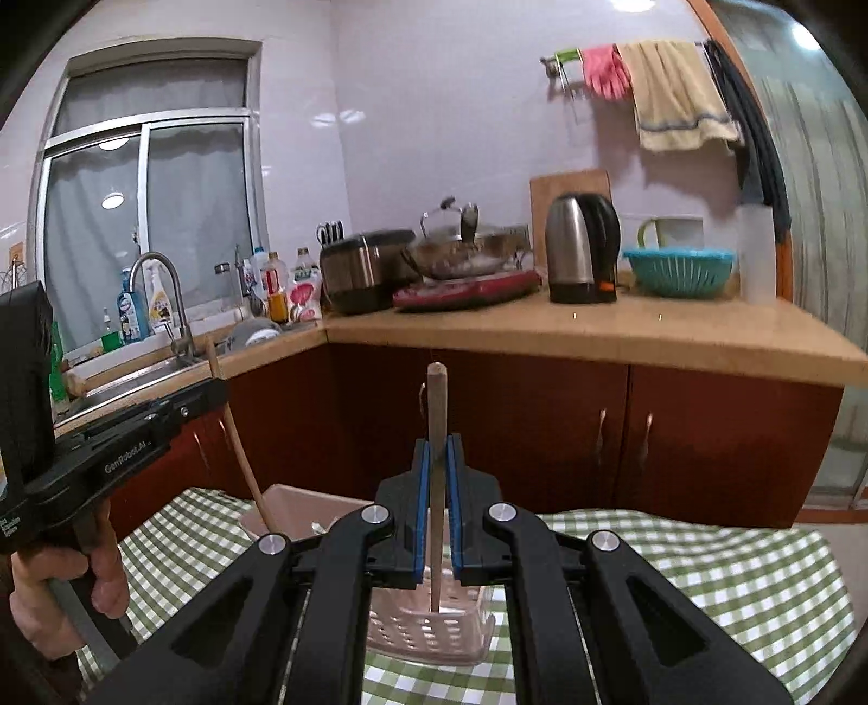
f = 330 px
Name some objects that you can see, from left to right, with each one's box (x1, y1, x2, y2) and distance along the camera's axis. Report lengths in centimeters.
metal faucet: [130, 252, 195, 359]; 86.3 cm
pink plastic basket: [240, 485, 495, 665]; 17.9 cm
silver rice cooker: [320, 229, 421, 315]; 88.5 cm
red induction cooker: [393, 270, 541, 311]; 68.3 cm
wooden cutting board: [529, 169, 611, 268]; 85.8 cm
electric kettle: [545, 193, 621, 304]; 56.3 cm
teal plastic basket: [623, 247, 735, 298]; 54.2 cm

